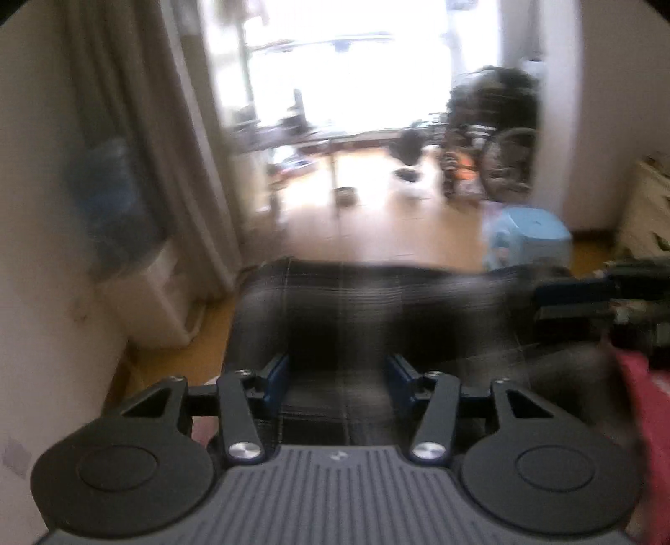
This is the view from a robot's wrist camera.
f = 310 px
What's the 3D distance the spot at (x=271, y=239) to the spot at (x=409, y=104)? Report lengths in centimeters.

About 187.1 centimeters

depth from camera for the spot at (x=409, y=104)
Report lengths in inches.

About 93.7 inches

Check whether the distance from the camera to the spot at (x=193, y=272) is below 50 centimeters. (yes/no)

No

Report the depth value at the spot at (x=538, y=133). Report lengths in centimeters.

About 116.5 centimeters

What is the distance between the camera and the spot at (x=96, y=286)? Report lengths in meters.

About 0.851 meters

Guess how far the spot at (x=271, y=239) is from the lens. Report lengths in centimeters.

About 155.1 centimeters

